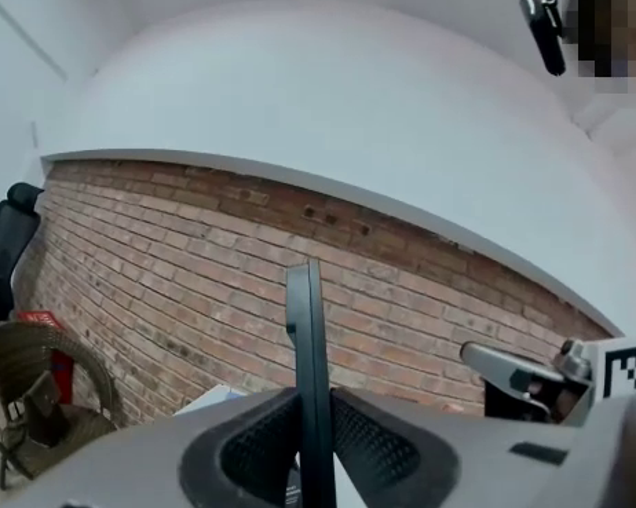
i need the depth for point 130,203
0.748 m

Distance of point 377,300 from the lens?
0.617 m

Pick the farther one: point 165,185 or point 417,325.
point 165,185

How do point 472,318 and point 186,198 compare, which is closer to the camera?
point 472,318

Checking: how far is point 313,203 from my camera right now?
0.708 m

